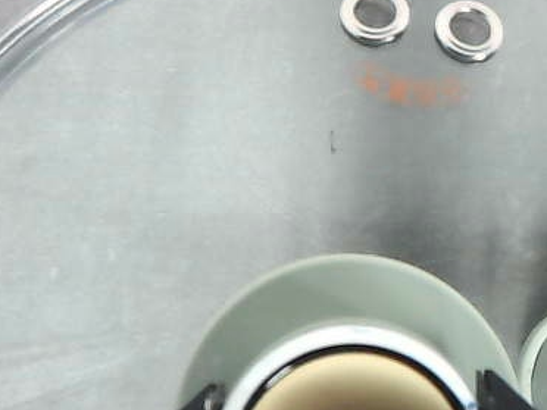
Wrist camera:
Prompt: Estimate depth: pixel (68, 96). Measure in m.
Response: 0.470

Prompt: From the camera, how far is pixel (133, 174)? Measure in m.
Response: 0.452

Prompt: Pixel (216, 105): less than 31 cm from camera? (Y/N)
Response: N

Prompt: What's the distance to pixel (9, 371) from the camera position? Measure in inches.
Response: 17.0

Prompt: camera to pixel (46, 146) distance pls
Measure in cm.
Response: 46.3

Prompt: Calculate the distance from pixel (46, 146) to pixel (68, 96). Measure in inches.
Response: 1.4

